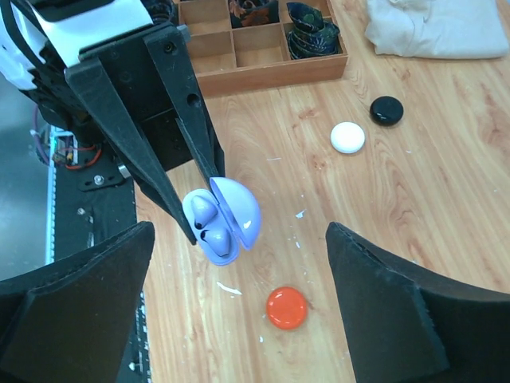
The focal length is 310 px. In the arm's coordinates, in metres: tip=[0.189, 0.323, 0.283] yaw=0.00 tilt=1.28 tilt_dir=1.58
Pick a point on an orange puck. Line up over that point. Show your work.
Orange puck: at (285, 306)
Going straight down, the gripper lands at: (242, 243)
Error right in the image ~ 0.040 m
Error up in the image ~ -0.023 m
Image right, in the arm's axes = (cos(yaw), sin(yaw)) = (cos(0.00), sin(0.00)) = (1.000, 0.000)
Image up, in the arm's axes = (-sin(yaw), cos(yaw)) = (0.000, 1.000)
Move = error right * image right + error up * image up = 0.040 * (1.000, 0.000) + (-0.023) * (0.000, 1.000) = (0.040, -0.023) m
Target = tip + move = (0.189, 0.323) + (0.040, -0.023) = (0.229, 0.300) m
Distance to move = sqrt(0.040**2 + (-0.023)**2) = 0.046 m
Lined up to begin with (within 0.02 m)? 0.046 >= 0.02, so no
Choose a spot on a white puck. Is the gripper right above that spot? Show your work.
White puck: at (347, 135)
Going straight down, the gripper lands at: (242, 243)
Error right in the image ~ 0.139 m
Error up in the image ~ 0.211 m
Image right, in the arm's axes = (cos(yaw), sin(yaw)) = (cos(0.00), sin(0.00)) = (1.000, 0.000)
Image up, in the arm's axes = (-sin(yaw), cos(yaw)) = (0.000, 1.000)
Move = error right * image right + error up * image up = 0.139 * (1.000, 0.000) + 0.211 * (0.000, 1.000) = (0.139, 0.211) m
Target = tip + move = (0.189, 0.323) + (0.139, 0.211) = (0.328, 0.534) m
Distance to move = sqrt(0.139**2 + 0.211**2) = 0.253 m
Lined up (within 0.02 m)? 0.253 >= 0.02, so no
